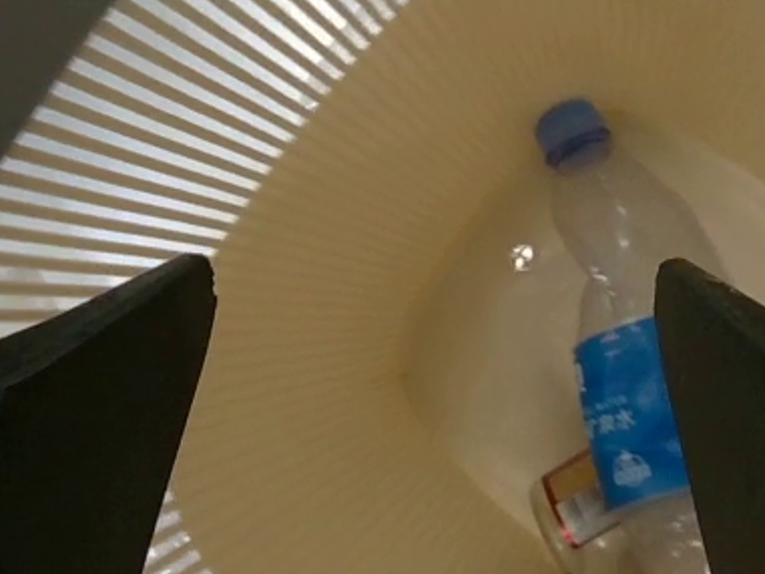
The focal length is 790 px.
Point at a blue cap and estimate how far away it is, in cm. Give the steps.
Pixel: (571, 131)
Endpoints: (556, 104), (579, 149)
Size in the image = sqrt((579 - 556)^2 + (149 - 104)^2) = 51 px
Real size: about 2.4 cm
Distance from the camera = focal length * real size / size in the image = 790 * 2.4 / 51 = 37.2 cm
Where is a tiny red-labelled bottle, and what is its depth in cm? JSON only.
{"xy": [575, 504], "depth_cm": 32.7}
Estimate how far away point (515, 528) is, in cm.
35.3
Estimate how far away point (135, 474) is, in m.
0.115
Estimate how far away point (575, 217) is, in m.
0.378
